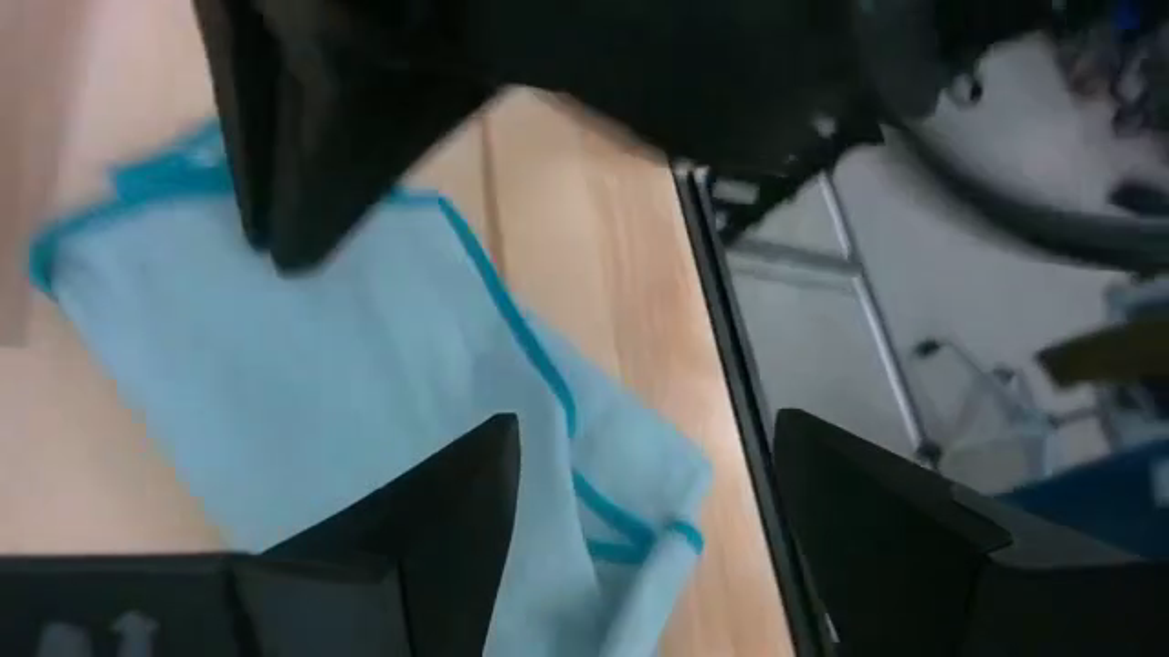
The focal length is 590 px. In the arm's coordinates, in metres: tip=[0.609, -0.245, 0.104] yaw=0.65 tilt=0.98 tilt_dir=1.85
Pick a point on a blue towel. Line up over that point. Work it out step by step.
Blue towel: at (305, 380)
Where the gripper would land: (475, 537)
Gap right in the image ≈ -0.058 m
Gap up in the image ≈ 0.039 m
Image right, in the arm's axes = (cos(yaw), sin(yaw)) = (cos(0.65), sin(0.65)) = (0.796, 0.605)
Image up, in the arm's axes = (-sin(yaw), cos(yaw)) = (-0.605, 0.796)
Move = gap right × image right + gap up × image up = -0.058 × (0.796, 0.605) + 0.039 × (-0.605, 0.796) = (-0.070, -0.004) m
Target = tip + move = (0.609, -0.245) + (-0.070, -0.004) = (0.539, -0.249) m
Length of the move = √((-0.070)² + (-0.004)²) = 0.070 m
Already lined up (within 0.02 m)? 0.070 ≥ 0.02, so no
